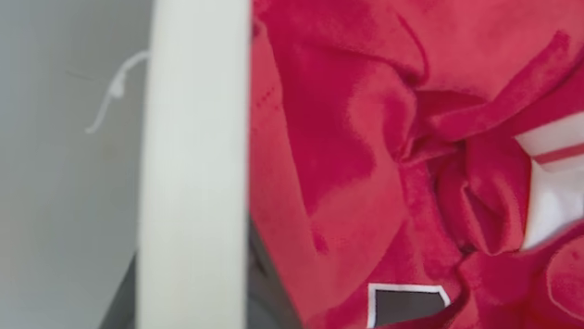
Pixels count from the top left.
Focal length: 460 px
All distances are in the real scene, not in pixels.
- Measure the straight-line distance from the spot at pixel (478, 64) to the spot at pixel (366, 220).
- Straight line: 6.0cm.
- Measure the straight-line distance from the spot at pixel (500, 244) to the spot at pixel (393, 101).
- Straight line: 8.2cm.
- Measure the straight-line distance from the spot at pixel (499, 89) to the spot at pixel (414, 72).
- Straight line: 3.8cm.
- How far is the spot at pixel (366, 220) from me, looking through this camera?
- Somewhere near 15.5cm.
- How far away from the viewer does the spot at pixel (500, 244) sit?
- The spot at pixel (500, 244) sits about 19.7cm away.
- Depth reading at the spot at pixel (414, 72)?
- The spot at pixel (414, 72) sits about 15.1cm away.
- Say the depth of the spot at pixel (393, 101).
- It's 15.5cm away.
